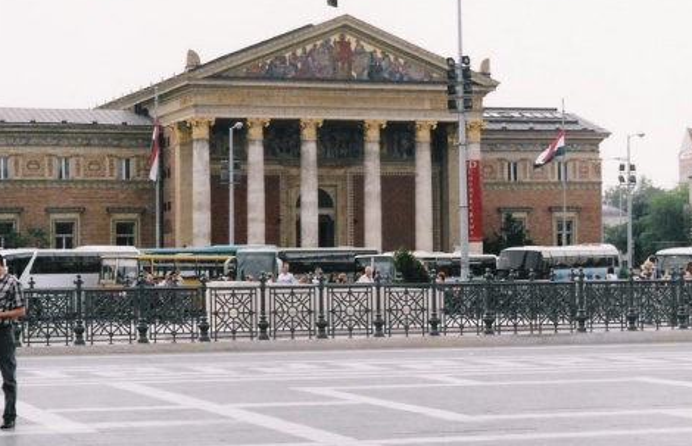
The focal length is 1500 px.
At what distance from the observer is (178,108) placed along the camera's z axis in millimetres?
78434

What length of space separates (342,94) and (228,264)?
20.3m

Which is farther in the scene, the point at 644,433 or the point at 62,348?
the point at 62,348

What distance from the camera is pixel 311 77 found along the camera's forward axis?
78.0 metres

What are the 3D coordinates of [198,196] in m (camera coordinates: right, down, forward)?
(-7.52, -1.35, 76.11)

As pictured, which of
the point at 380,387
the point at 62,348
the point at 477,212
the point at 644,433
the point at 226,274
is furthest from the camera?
the point at 477,212

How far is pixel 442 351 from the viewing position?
28800 millimetres

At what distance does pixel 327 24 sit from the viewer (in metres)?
77.7

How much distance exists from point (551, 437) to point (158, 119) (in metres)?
66.0

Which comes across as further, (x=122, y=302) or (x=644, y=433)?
(x=122, y=302)

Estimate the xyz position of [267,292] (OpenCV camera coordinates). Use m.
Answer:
(-1.64, 1.44, 31.13)

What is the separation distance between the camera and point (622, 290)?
106 ft

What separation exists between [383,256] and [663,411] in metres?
47.1

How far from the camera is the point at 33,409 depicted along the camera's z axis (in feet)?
55.0

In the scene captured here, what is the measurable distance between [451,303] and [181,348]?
6176 mm

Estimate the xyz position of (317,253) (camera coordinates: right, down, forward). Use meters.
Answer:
(-1.33, 1.43, 69.20)

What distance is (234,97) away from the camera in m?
76.9

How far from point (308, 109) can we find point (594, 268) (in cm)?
1696

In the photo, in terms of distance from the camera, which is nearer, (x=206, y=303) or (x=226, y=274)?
(x=206, y=303)

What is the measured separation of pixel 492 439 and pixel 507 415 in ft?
6.86

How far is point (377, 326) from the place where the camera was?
30.7 metres

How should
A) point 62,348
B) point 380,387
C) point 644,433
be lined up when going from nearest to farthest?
1. point 644,433
2. point 380,387
3. point 62,348

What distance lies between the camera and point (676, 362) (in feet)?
79.0
